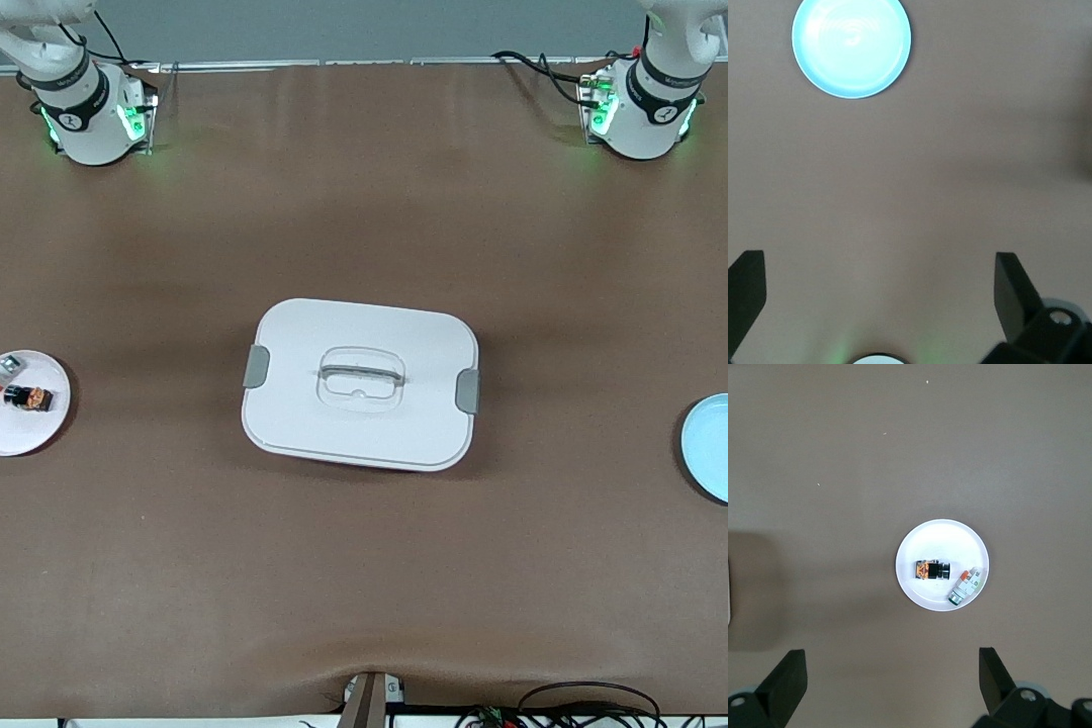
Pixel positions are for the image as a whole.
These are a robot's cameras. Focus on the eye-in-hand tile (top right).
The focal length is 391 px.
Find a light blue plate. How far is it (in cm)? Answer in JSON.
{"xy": [852, 36], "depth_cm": 61.1}
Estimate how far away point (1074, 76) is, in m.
0.620
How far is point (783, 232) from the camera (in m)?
0.683
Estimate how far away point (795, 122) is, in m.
0.647
